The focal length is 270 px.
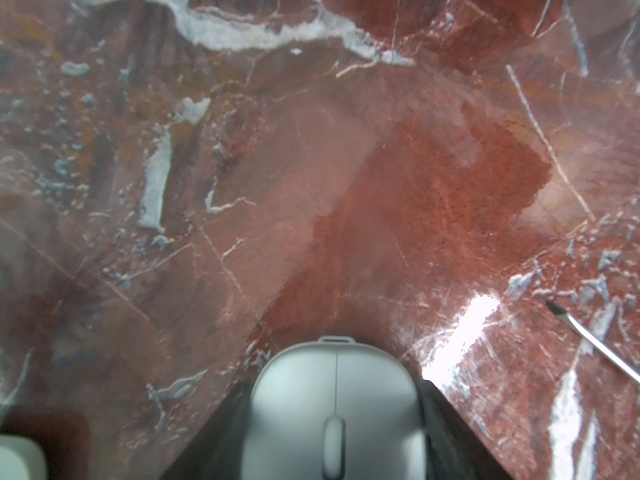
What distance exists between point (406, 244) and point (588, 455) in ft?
0.32

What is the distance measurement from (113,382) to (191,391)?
0.096ft

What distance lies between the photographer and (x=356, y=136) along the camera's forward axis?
3.85 inches

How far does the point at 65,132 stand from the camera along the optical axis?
4.11 inches

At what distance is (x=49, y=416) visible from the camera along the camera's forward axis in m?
0.10

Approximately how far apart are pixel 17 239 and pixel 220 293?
0.08 metres

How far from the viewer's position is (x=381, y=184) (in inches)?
3.84

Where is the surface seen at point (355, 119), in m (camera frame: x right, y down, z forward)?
(0.013, -0.041, 0.098)

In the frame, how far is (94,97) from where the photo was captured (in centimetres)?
10.4

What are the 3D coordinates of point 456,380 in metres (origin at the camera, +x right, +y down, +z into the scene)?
(0.050, 0.048, 0.096)

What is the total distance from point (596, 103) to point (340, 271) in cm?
11.0

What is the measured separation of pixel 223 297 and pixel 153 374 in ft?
0.12

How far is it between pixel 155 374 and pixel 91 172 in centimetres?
7.4

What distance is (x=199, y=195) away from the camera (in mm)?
101

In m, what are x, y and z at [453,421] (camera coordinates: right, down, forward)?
(0.036, 0.046, 0.071)

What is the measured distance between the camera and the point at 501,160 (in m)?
0.10

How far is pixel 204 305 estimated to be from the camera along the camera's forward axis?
102 mm

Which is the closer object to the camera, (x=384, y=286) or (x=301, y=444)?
(x=301, y=444)

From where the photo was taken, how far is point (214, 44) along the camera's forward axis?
0.10 metres

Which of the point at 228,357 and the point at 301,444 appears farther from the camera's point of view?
the point at 228,357

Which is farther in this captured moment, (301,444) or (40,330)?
(40,330)
